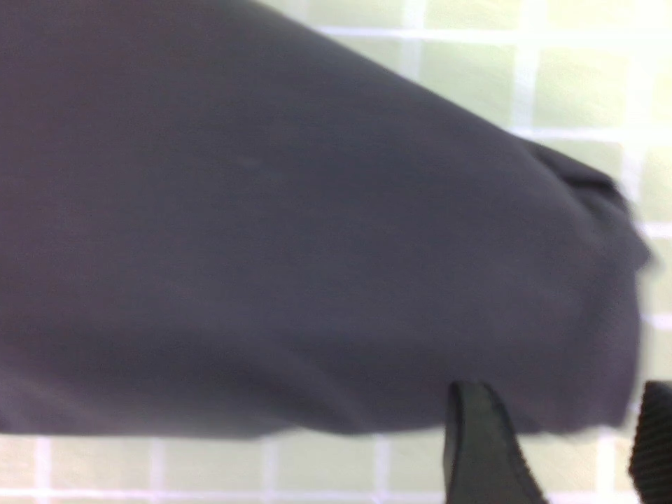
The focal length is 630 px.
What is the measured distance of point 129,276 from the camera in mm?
263

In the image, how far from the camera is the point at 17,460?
26.6cm

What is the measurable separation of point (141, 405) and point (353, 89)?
15.7cm

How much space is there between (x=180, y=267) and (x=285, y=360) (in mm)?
58

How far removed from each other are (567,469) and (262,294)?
147 millimetres

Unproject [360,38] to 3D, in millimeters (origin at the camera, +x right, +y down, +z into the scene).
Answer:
(10, -86, 259)

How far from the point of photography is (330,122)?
260 millimetres

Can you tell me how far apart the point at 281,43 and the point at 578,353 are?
0.176 m

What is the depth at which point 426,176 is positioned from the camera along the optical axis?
0.260 m

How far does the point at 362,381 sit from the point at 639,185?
0.456 feet

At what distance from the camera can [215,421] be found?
26.5 centimetres

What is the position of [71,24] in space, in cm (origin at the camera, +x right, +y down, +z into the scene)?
(-10.6, -9.1, 25.9)

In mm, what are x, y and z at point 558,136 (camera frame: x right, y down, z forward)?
(91, -47, 260)

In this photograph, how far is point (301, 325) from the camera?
263 millimetres

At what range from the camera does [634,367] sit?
10.36 inches

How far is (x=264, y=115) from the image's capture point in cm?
26.0

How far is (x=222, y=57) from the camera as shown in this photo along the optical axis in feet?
0.852

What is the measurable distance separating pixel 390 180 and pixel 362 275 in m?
0.040
